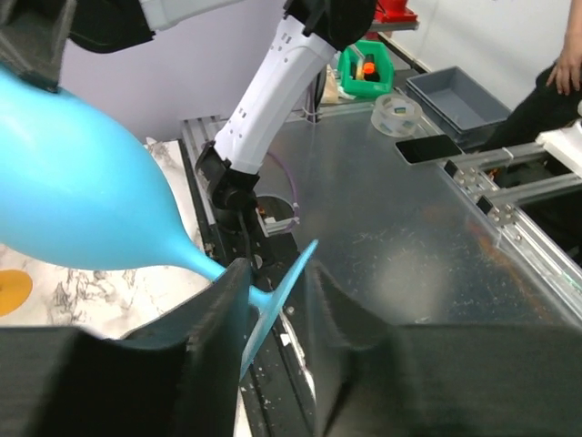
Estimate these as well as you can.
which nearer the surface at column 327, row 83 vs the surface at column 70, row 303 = surface at column 70, row 303
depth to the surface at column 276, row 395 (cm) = 44.1
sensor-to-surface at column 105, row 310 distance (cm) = 48.9
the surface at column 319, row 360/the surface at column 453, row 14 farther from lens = surface at column 453, row 14
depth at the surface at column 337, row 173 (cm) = 72.6
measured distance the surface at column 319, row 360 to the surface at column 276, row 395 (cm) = 41.9
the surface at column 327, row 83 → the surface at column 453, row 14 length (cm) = 219.9
